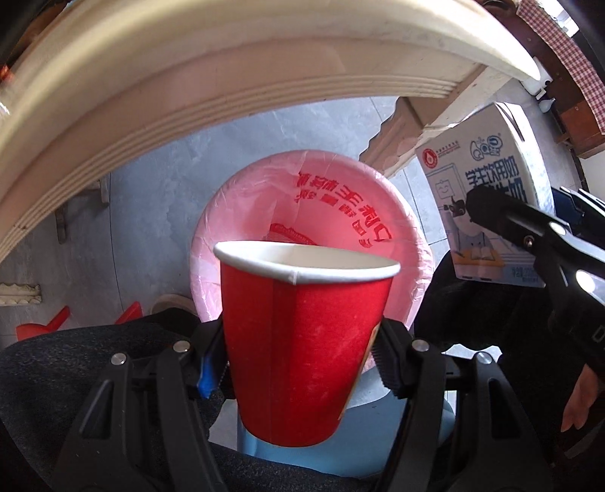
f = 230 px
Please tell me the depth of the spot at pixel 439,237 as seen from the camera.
54.8 centimeters.
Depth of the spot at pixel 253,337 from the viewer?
6.4 centimeters.
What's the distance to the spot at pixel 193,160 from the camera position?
50.9 centimeters.
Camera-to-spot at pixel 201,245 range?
22.2 centimeters.
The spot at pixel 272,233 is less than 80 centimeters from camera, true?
Yep.
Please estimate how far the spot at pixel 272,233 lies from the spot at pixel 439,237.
43.5 centimeters.
